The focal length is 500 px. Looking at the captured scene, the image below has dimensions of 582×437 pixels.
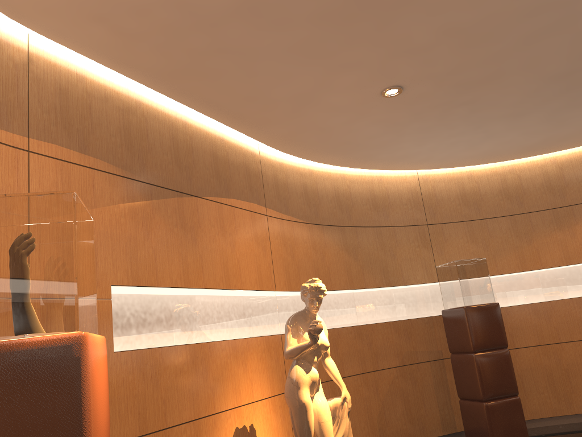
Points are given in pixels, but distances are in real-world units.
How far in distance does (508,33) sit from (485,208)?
3413mm

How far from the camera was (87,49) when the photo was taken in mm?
3181

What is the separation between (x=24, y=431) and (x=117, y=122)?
239 cm

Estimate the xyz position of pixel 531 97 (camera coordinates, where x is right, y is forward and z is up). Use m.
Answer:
(2.27, 4.76, 1.15)

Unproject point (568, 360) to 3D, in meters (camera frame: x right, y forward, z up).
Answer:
(3.39, 6.15, -1.73)

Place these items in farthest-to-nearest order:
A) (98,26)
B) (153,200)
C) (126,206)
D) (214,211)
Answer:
(214,211), (153,200), (126,206), (98,26)

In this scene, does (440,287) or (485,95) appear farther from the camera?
(440,287)

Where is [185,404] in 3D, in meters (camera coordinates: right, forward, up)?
(-0.72, 3.45, -1.27)

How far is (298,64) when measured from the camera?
3664 mm

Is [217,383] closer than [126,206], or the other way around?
[126,206]

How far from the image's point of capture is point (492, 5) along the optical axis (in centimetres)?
327

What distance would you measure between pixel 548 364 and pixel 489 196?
7.22 ft

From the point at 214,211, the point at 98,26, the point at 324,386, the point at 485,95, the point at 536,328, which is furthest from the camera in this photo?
the point at 536,328

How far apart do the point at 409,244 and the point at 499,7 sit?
3499 millimetres

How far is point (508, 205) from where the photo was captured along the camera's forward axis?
6.65 metres

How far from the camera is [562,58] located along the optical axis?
4092 millimetres

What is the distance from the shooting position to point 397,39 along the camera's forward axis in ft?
11.5

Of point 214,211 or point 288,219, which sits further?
point 288,219

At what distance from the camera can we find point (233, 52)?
341 cm

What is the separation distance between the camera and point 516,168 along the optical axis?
6.73 metres

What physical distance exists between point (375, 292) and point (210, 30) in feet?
12.4

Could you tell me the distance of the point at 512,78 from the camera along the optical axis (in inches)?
170

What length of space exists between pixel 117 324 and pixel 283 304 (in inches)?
79.6
